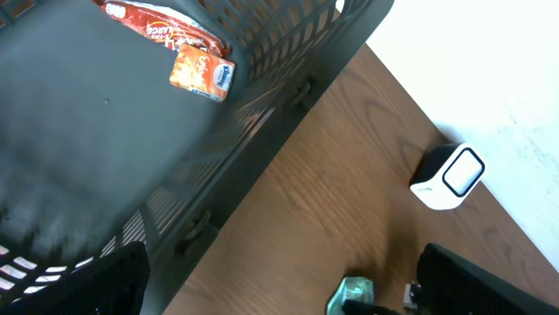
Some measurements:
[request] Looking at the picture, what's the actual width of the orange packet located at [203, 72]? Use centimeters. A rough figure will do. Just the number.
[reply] 7
